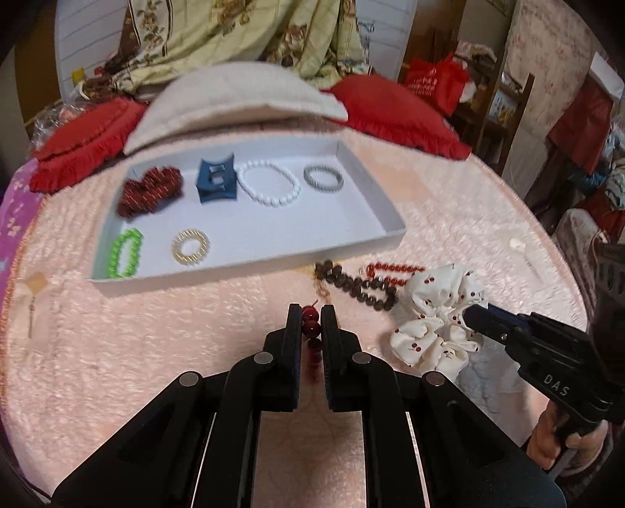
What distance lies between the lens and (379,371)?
71mm

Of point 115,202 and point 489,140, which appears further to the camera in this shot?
point 489,140

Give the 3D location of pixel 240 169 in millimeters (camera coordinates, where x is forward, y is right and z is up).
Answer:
(311, -96, 121)

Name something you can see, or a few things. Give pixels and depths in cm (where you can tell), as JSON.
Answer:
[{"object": "green bracelet", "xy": [125, 252]}, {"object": "red bead bracelet", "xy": [311, 326]}, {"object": "brown bead bracelet", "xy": [359, 287]}, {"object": "grey bracelet", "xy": [322, 177]}, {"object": "white tray", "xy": [250, 270], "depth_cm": 21.7}, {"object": "cream pillow", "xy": [234, 97], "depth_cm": 34.0}]

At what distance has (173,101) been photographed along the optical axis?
0.326 m

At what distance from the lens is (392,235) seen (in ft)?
0.797

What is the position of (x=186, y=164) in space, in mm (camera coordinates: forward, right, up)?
(305, -182, 136)

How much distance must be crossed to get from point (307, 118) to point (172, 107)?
282 millimetres

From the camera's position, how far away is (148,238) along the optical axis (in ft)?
0.762

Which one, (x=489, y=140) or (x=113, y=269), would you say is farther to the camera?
(x=489, y=140)

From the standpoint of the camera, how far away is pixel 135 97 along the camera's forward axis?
0.518m

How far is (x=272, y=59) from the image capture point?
687 mm

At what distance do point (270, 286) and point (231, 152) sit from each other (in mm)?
220

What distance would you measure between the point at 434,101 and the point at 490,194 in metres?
0.741

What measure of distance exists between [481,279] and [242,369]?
0.312m

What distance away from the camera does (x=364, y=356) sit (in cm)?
7.8

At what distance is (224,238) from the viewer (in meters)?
0.248

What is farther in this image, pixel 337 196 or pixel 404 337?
pixel 337 196
